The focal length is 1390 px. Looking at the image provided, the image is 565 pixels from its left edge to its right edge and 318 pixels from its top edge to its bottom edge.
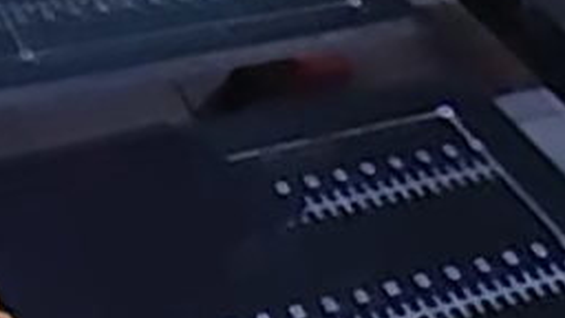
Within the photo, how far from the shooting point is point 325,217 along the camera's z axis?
2.776 ft

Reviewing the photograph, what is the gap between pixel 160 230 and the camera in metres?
0.849

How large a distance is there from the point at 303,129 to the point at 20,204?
0.622 ft

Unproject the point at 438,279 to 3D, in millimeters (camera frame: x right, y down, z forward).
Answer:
(88, 68, 807)

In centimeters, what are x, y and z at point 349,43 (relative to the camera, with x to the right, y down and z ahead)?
(4.8, -8.2, 99.4)

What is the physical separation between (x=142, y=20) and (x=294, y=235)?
217 millimetres

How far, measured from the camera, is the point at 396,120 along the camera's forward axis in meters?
0.911

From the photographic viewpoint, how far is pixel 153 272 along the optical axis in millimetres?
845

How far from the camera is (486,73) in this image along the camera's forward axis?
122.9 centimetres

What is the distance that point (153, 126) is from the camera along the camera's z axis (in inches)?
35.22

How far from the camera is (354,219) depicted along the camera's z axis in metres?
0.843

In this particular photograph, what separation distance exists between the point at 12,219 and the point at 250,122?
177 millimetres

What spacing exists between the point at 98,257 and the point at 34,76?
14.4cm

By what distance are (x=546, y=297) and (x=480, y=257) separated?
44mm

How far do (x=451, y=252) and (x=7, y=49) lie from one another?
1.064 ft

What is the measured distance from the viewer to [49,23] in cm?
95.5

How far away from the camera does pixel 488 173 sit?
0.890 m

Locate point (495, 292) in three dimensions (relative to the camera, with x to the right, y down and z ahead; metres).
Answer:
(0.119, 0.075, 0.804)
